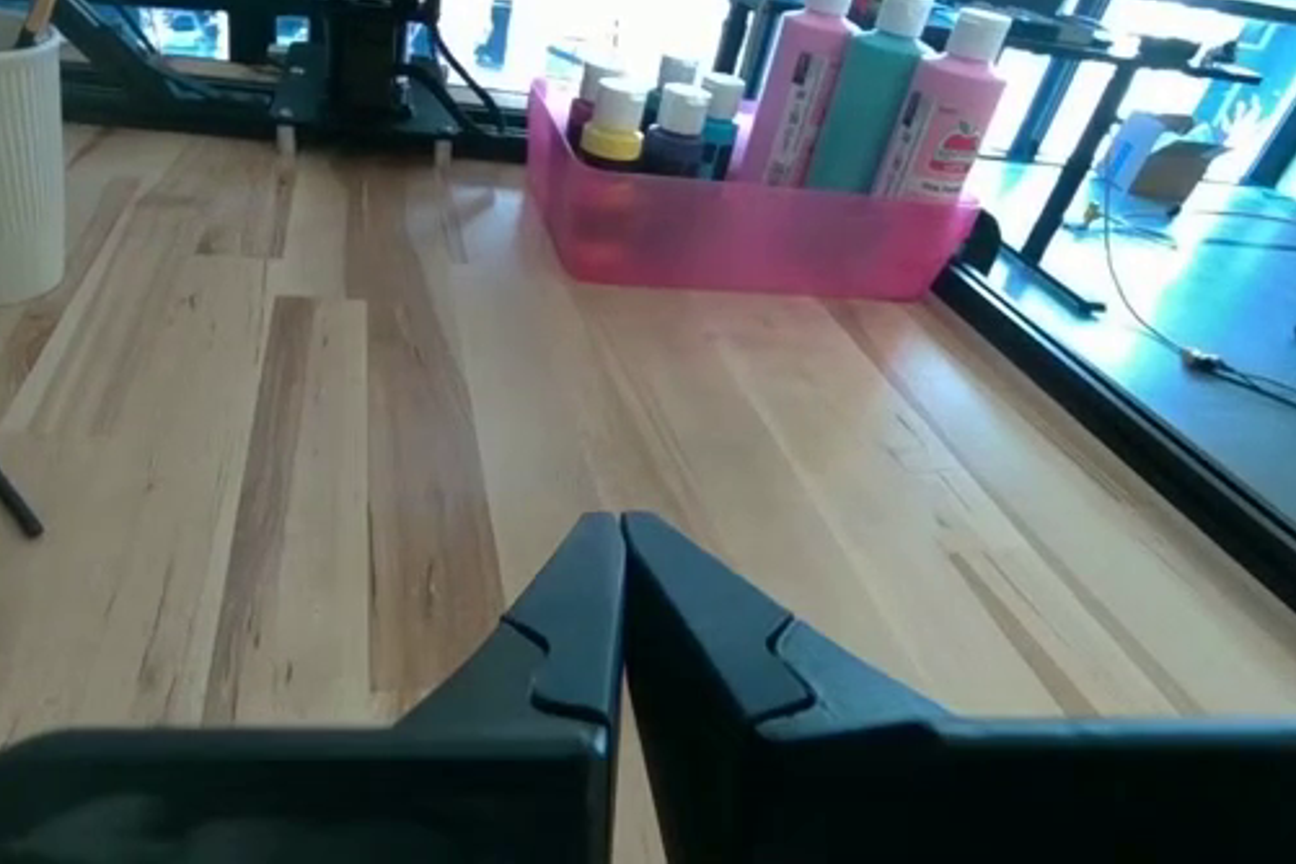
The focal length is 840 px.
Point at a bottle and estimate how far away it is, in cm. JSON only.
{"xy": [958, 86], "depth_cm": 45.2}
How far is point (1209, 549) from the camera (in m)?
0.360
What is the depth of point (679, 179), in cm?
44.4
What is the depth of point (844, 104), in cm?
50.8
